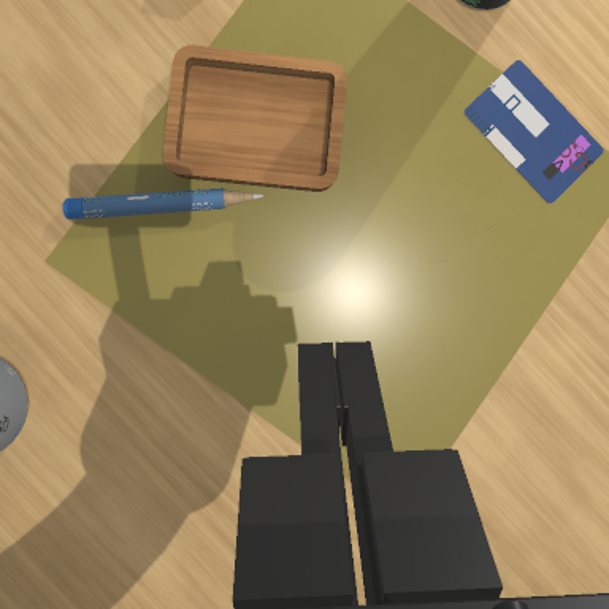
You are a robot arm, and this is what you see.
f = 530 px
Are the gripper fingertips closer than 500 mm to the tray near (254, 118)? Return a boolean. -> true
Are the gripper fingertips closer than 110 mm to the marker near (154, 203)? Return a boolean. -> false
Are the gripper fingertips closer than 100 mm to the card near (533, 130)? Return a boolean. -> false
